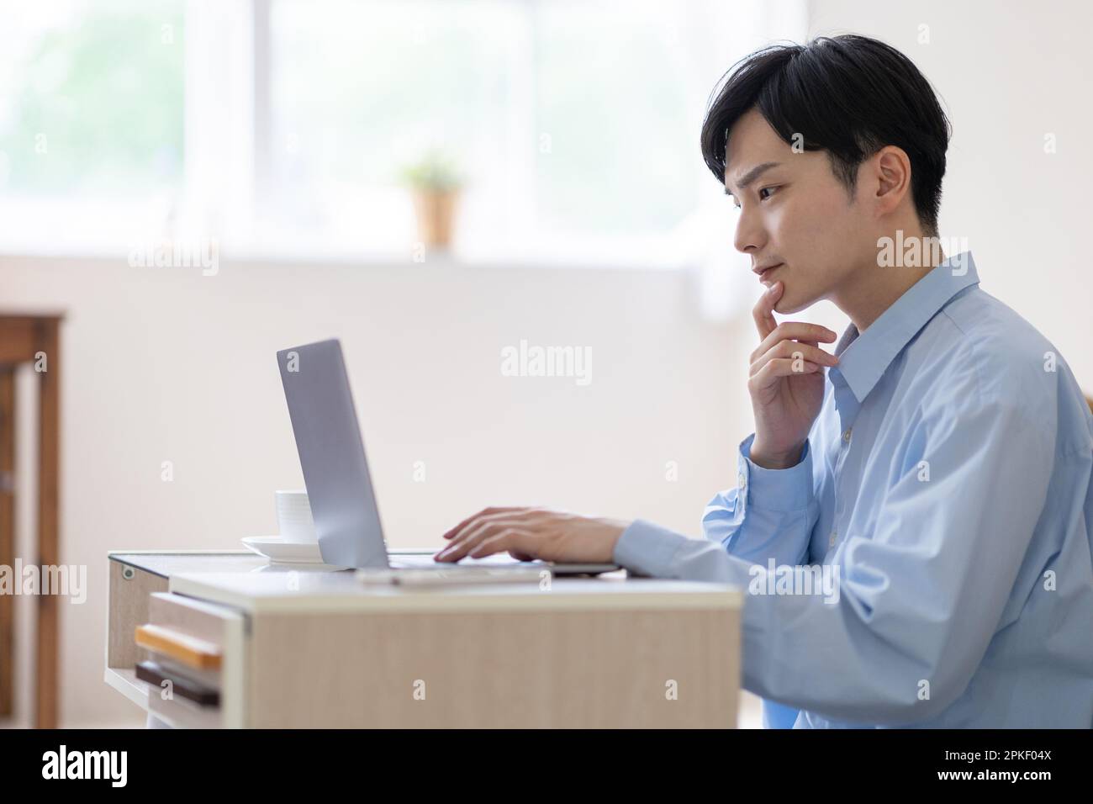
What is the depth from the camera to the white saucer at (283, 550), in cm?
291.9
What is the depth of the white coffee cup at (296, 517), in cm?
294.8
